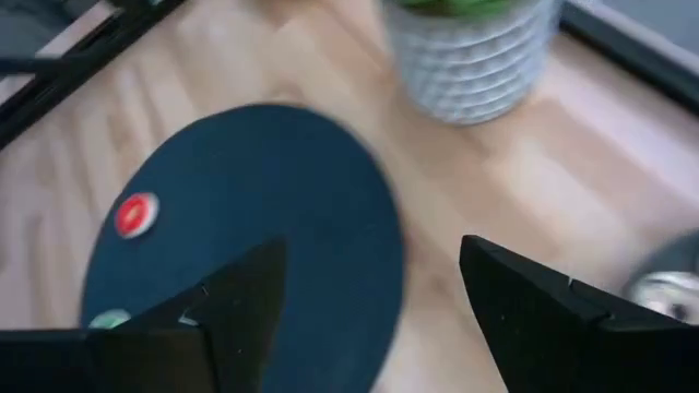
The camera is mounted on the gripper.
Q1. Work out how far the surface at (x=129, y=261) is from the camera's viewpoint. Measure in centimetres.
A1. The distance from the camera to the surface at (x=129, y=261) is 40.6 cm.

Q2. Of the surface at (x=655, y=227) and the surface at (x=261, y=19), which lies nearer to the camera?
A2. Of the surface at (x=655, y=227) and the surface at (x=261, y=19), the lower depth value goes to the surface at (x=655, y=227).

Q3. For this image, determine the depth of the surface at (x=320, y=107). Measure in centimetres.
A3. The camera's distance to the surface at (x=320, y=107) comes out to 39.7 cm.

